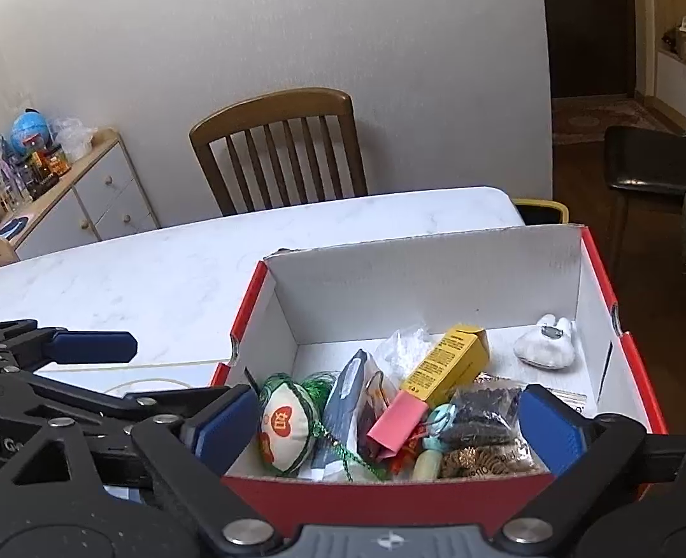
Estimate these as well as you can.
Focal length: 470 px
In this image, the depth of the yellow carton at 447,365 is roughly 0.358 m.
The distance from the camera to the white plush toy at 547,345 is 0.375 m.
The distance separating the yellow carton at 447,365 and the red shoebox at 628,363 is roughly 0.144 m.
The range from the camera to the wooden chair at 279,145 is 1.266 m.
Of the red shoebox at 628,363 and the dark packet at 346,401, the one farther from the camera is the dark packet.
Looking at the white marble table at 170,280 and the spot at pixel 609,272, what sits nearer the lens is the white marble table at 170,280.
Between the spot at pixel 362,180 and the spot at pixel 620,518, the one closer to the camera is the spot at pixel 620,518.
